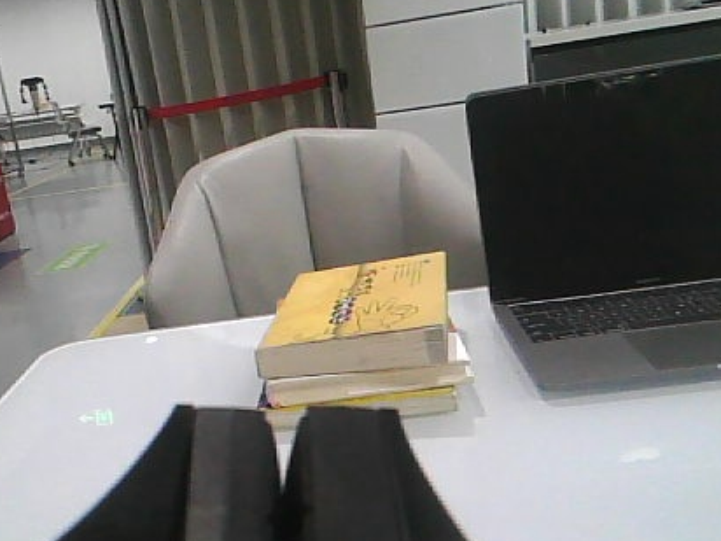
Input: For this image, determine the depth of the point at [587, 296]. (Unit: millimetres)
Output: ~835 millimetres
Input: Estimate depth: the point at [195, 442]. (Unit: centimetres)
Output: ~10.6 centimetres
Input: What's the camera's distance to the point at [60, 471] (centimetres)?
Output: ~62.7 centimetres
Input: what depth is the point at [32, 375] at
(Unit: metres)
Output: ~0.849 metres
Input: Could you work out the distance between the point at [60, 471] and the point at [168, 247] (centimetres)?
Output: ~52.9 centimetres
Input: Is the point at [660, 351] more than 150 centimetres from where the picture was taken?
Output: no
